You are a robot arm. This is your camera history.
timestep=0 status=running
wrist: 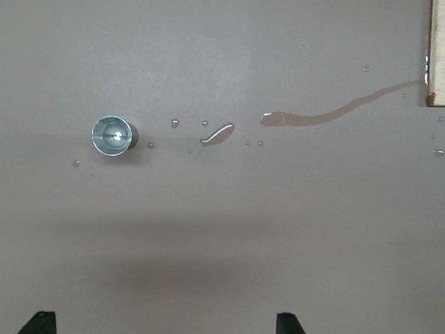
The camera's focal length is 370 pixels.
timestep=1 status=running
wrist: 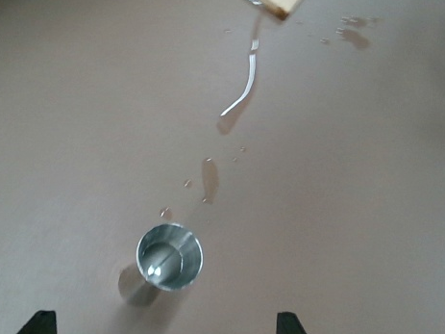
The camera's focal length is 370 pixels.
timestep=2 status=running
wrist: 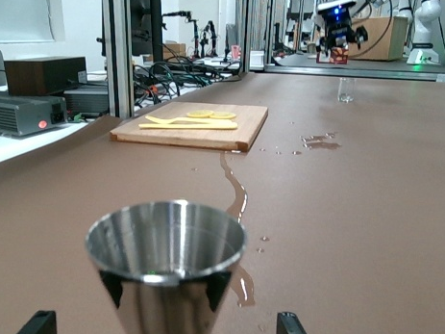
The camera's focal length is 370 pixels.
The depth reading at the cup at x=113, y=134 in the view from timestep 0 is 46.0 cm.
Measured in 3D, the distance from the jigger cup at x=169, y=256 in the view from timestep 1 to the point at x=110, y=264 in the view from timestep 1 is 10.1 cm.
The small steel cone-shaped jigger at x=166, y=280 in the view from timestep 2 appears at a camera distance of 9.5 cm.
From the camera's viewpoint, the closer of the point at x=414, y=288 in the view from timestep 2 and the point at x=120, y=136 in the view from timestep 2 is the point at x=414, y=288 in the view from timestep 2.
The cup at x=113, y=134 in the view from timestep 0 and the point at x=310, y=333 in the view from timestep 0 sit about 45.2 cm from each other.
